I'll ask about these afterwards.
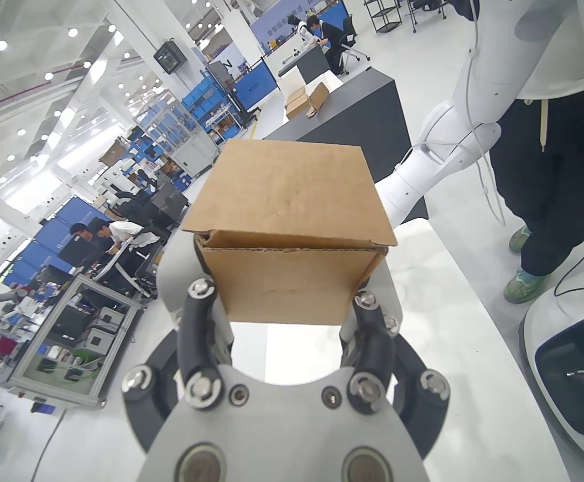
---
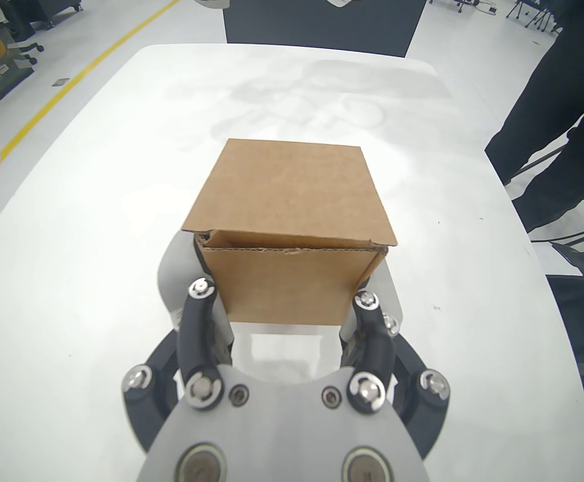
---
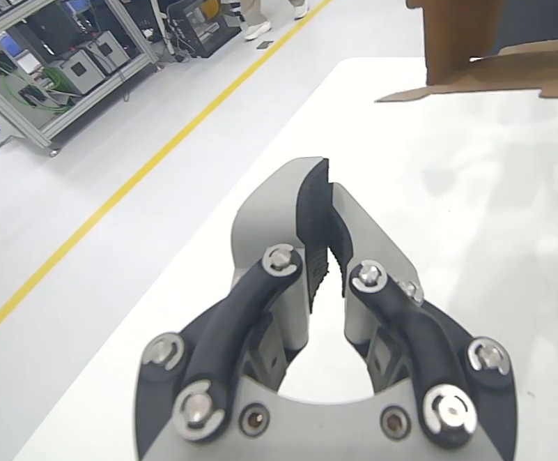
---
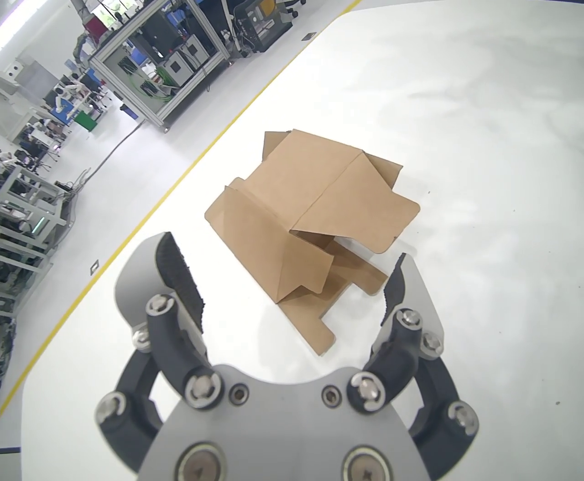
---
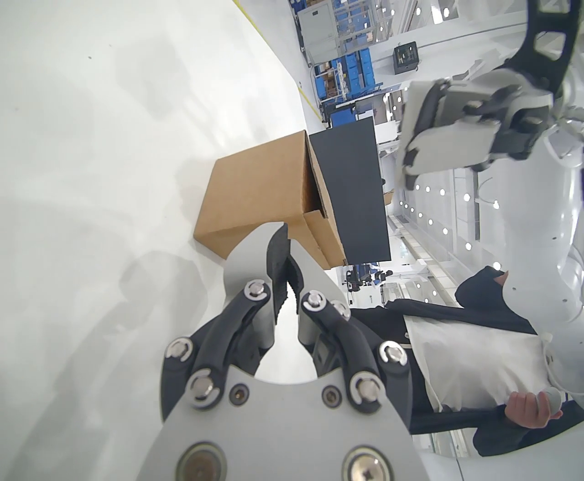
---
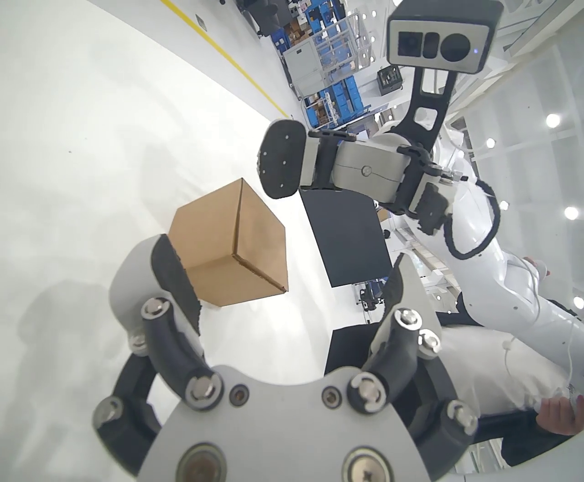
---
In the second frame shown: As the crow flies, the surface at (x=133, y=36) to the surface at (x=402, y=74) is 10 feet.
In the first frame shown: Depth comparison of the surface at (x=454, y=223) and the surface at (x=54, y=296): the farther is the surface at (x=54, y=296).
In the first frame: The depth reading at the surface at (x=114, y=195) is 12 feet.
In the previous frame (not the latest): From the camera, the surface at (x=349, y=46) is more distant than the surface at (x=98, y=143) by 17 feet.
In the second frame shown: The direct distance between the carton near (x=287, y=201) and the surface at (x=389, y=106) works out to 1 foot.
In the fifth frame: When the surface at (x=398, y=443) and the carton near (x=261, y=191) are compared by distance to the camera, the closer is the surface at (x=398, y=443).
